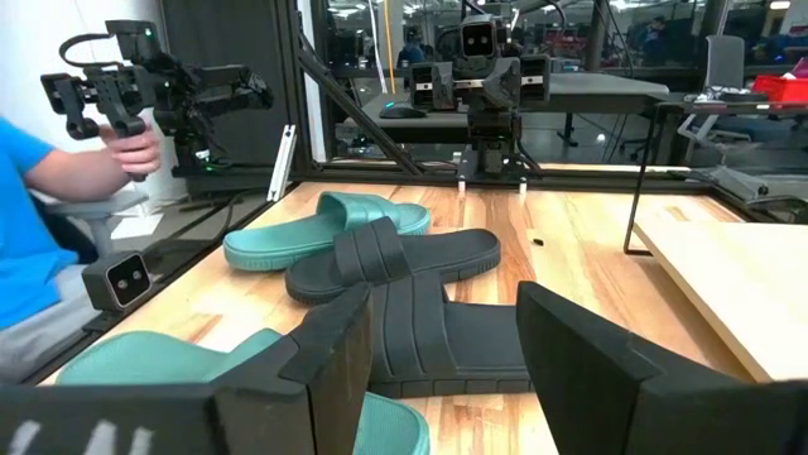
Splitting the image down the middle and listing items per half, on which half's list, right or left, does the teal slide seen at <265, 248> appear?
left
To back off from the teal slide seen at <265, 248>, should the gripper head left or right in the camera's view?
right
